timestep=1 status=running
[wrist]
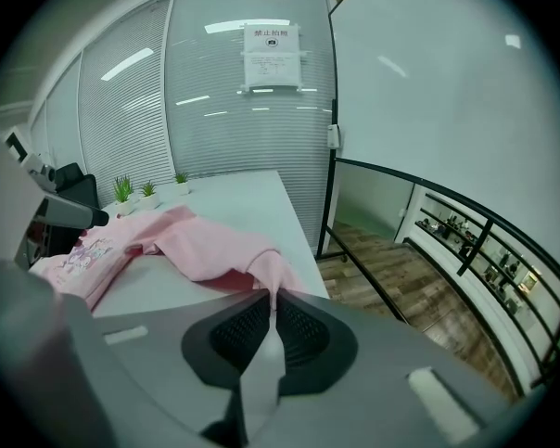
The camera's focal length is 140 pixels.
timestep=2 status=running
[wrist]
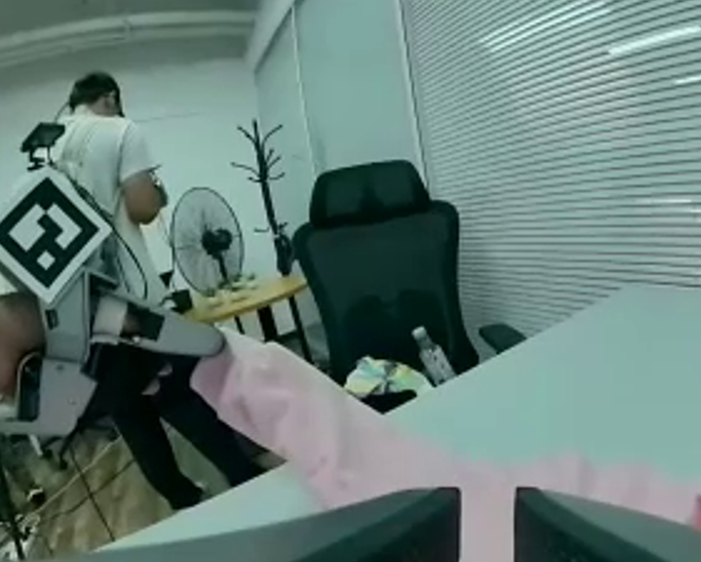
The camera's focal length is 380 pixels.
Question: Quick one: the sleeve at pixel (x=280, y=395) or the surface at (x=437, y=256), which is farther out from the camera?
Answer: surface at (x=437, y=256)

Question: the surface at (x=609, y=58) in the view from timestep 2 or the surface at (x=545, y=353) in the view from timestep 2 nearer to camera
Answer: surface at (x=545, y=353) in the view from timestep 2

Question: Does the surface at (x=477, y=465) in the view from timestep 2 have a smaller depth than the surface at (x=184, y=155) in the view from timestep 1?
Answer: Yes

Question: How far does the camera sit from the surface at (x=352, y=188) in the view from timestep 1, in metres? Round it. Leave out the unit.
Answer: 1.06

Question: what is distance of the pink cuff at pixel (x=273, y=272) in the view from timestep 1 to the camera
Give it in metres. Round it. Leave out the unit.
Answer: 0.12

